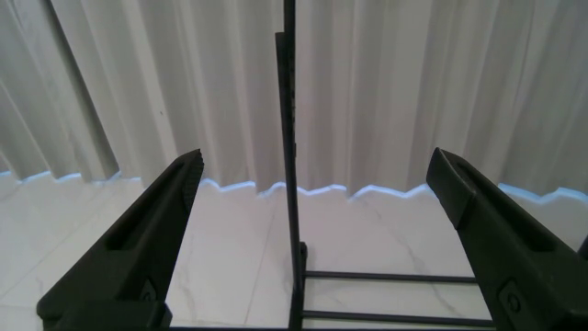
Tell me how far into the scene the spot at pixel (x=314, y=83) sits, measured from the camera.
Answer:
1127 mm
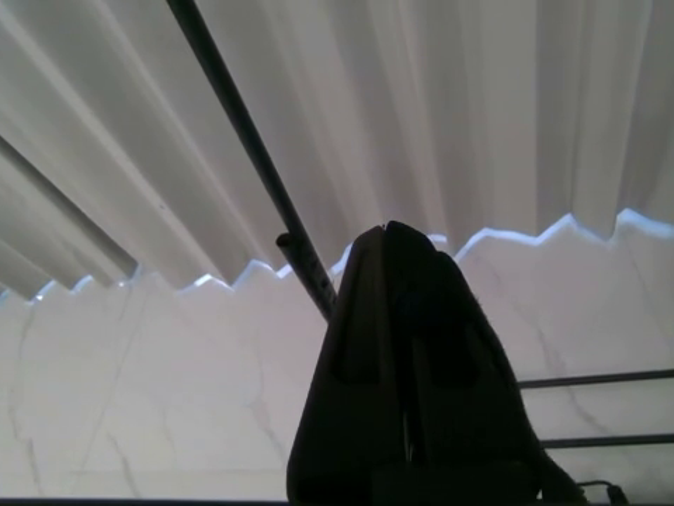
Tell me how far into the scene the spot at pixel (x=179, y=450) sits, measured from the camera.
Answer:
1250 mm
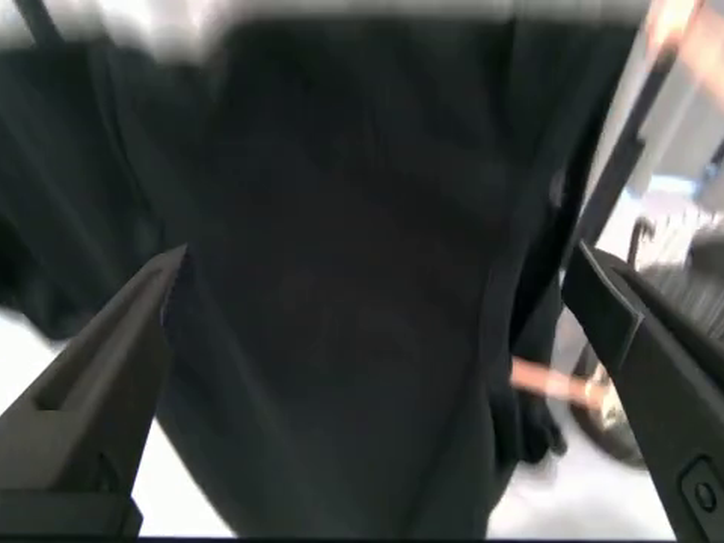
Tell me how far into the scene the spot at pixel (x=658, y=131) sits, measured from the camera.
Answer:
1507 mm
